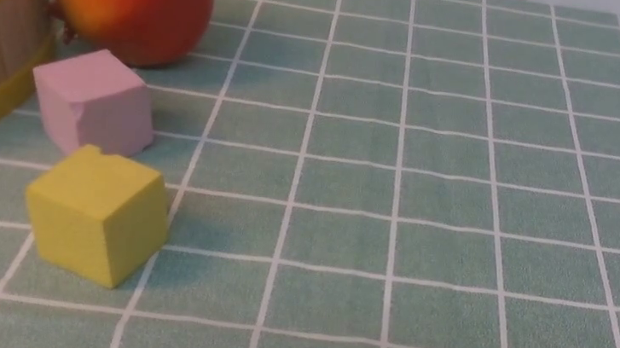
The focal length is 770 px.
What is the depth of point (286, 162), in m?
0.370
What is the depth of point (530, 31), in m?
0.508
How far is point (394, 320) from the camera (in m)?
0.305
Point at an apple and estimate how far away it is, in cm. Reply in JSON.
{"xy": [136, 8], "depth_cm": 37.0}
